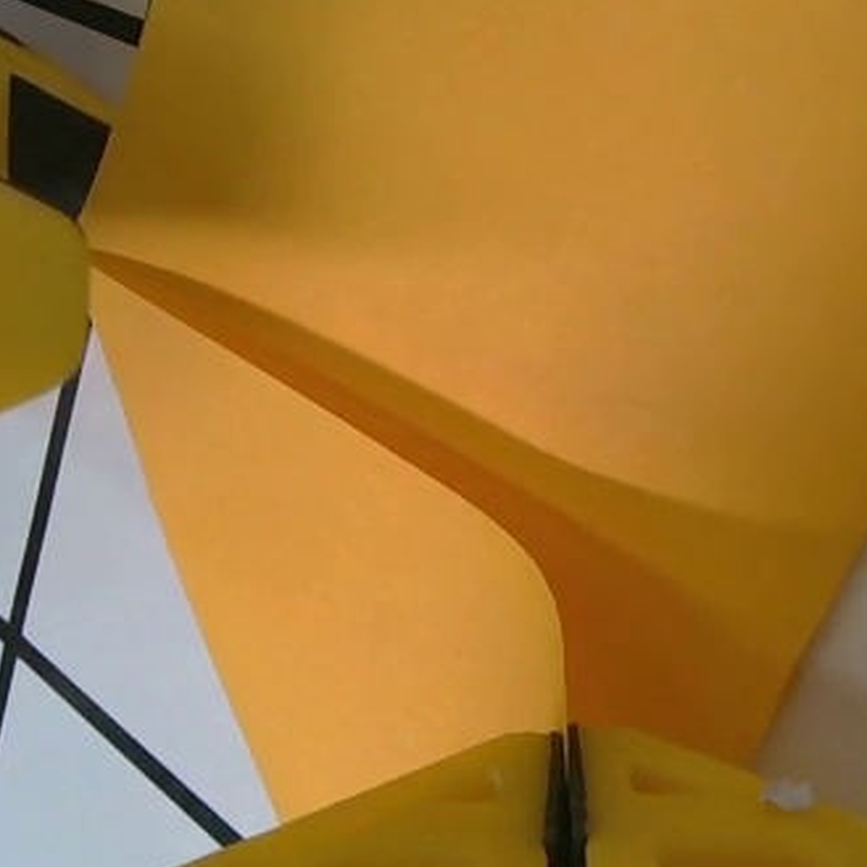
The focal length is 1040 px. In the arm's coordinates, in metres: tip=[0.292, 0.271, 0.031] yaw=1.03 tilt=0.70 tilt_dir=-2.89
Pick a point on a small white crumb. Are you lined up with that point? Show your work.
Small white crumb: pixel (776, 797)
Spot straight below the gripper: (656, 730)
Offset right in the picture ≈ 0.022 m
Offset up in the picture ≈ 0.005 m (measured parallel to the ground, though from here the point appears below the landing spot)
Picture right, in the arm's axes = (cos(yaw), sin(yaw)) = (cos(1.03), sin(1.03)) = (0.515, 0.857)
Picture up, in the arm's axes = (-sin(yaw), cos(yaw)) = (-0.857, 0.515)
Move = offset right × picture right + offset up × picture up = 0.022 × (0.515, 0.857) + 0.005 × (-0.857, 0.515) = (0.007, 0.021) m
Goal = tip + move = (0.292, 0.271) + (0.007, 0.021) = (0.299, 0.292) m
Length of the move = √(0.007² + 0.021²) = 0.022 m
Lined up (within 0.02 m)? 0.022 ≥ 0.02, so no
